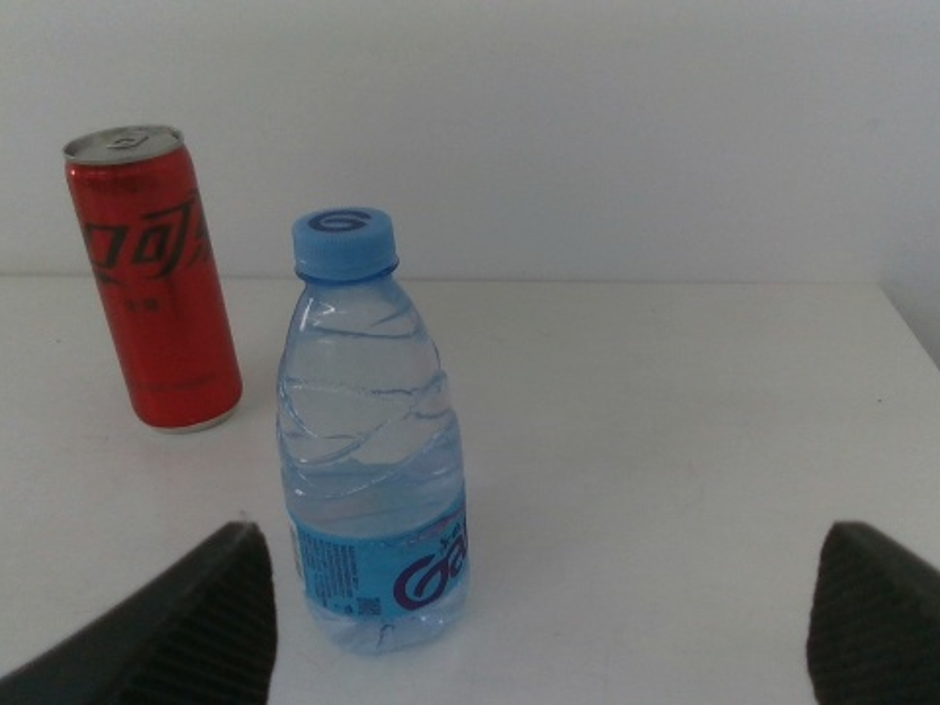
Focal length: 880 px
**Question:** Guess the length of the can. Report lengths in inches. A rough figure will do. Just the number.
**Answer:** 6

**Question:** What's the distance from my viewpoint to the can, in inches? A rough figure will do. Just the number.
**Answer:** 17

